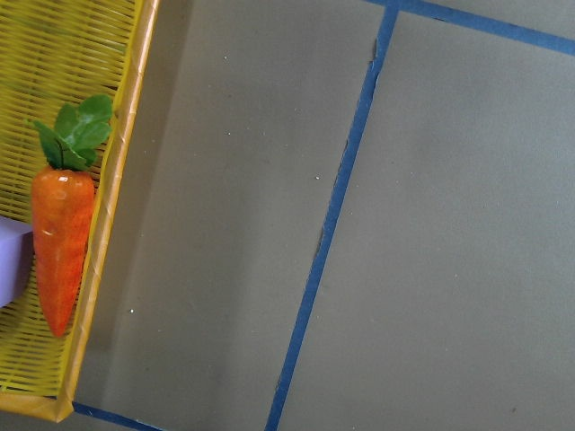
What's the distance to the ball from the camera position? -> not in frame
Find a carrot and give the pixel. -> <58, 242>
